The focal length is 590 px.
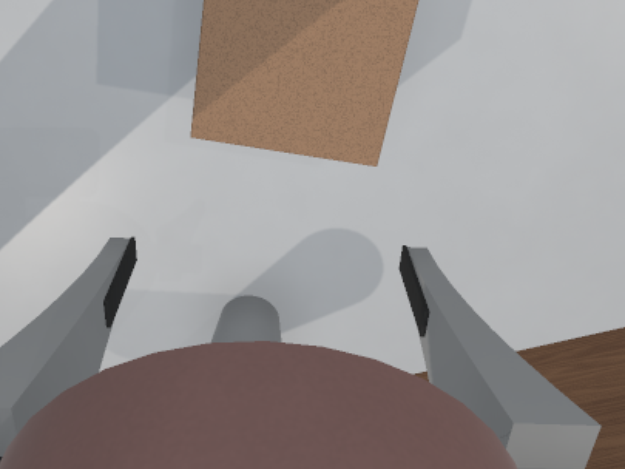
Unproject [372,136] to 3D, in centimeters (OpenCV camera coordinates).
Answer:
(3.1, -5.2, 30.8)

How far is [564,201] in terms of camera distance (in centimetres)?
42.8

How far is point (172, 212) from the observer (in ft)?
1.405

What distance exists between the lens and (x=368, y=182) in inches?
16.48

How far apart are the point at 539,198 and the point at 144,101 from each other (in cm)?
28.4

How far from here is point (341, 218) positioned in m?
0.433

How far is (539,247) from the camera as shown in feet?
1.470

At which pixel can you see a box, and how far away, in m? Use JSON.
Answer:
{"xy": [303, 37], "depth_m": 0.281}

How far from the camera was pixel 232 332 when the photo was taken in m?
0.424

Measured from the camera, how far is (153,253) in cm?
44.7

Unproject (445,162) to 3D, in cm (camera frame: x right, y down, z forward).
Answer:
(9.2, -5.0, 41.2)

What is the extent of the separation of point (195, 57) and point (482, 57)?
0.604 feet

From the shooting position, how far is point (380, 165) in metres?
0.412
